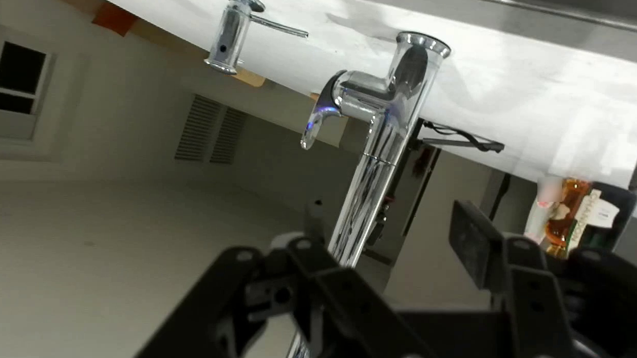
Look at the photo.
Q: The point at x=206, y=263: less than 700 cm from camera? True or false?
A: true
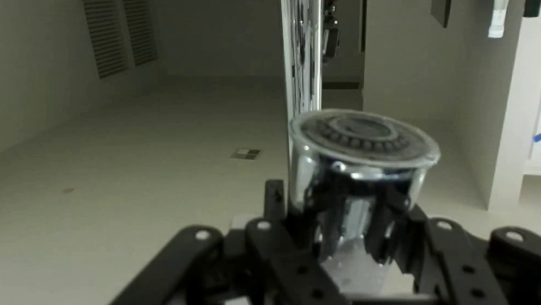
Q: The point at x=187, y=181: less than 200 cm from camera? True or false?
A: false
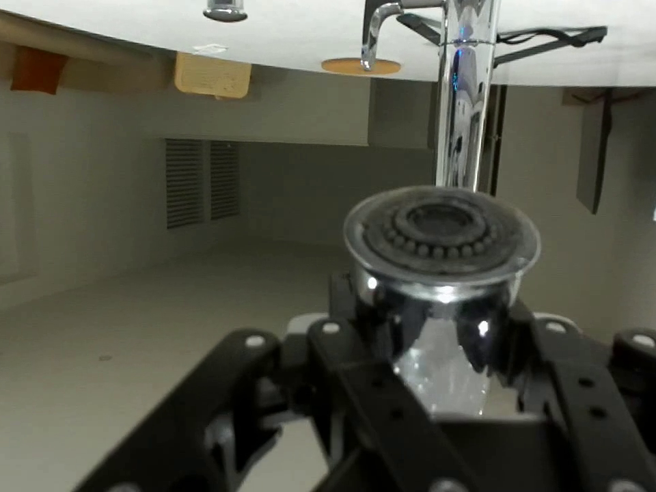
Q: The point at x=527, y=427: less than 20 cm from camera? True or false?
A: true
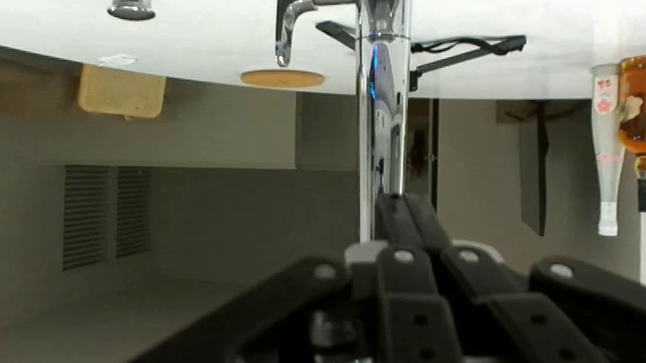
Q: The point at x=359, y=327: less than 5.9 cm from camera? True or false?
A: false
